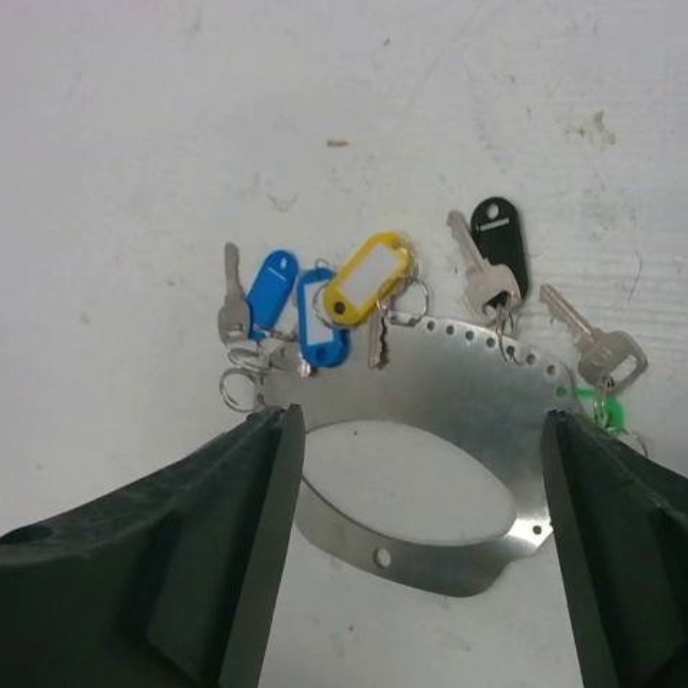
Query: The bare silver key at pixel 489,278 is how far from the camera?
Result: 26.6 cm
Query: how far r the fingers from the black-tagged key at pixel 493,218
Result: 14.2 cm
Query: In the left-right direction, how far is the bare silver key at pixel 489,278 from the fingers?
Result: 2.7 cm to the right
